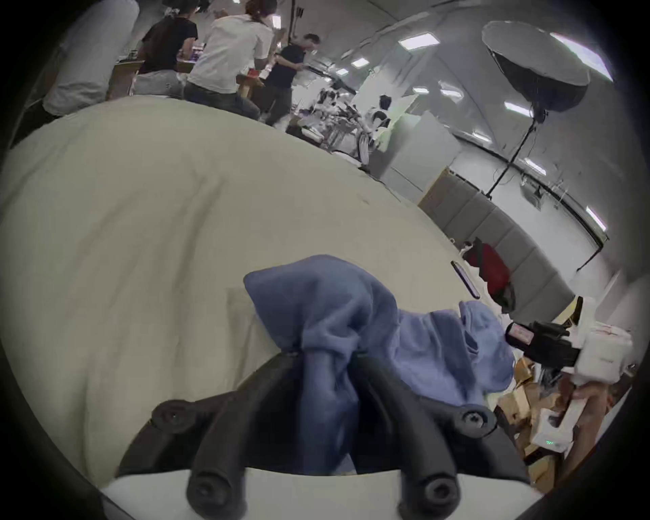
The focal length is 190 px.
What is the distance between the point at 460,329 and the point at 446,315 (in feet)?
0.058

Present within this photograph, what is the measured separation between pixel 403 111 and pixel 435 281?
3830 mm

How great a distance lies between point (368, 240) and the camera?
309 mm

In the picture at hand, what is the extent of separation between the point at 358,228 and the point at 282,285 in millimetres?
245

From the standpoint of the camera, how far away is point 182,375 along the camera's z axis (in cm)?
6.8

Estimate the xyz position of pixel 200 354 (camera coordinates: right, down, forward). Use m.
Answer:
(-0.068, 0.051, 0.082)

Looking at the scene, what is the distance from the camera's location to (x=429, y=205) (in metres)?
1.146

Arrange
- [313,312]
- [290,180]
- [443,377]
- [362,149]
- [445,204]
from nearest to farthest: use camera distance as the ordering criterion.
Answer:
[313,312] → [443,377] → [290,180] → [445,204] → [362,149]

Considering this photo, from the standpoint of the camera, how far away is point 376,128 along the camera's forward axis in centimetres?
235.2

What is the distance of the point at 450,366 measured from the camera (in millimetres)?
121

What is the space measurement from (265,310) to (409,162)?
346.7cm

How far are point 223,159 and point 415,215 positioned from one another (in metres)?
0.852

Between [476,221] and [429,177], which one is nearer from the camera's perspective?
[476,221]

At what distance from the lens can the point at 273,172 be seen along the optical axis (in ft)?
1.024

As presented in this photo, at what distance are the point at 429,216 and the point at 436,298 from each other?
40.63 inches

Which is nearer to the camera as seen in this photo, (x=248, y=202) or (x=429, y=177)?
(x=248, y=202)

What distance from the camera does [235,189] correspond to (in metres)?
0.209

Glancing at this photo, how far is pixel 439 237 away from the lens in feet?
2.699

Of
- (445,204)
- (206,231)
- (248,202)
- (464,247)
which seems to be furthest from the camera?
(445,204)

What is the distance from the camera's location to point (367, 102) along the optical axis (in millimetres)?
4179

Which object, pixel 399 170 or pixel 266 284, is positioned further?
pixel 399 170

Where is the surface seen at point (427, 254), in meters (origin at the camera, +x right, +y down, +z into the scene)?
(0.270, -0.017, 0.467)

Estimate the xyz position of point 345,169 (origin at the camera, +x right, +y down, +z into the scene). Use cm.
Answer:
(8.5, -38.2, 74.2)
